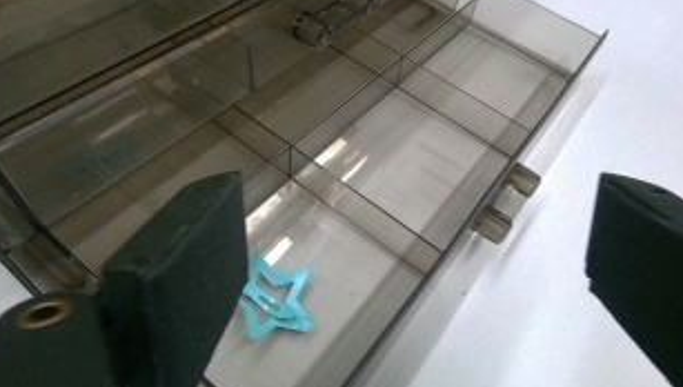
Is pixel column 96, row 236 nearer the camera than pixel column 419, row 292 is?
No.
how far away is pixel column 145, row 368 from the camera in this shot
[cm]
6.4
So how far is pixel column 481, row 330 from pixel column 145, row 368? [cm]
11.9
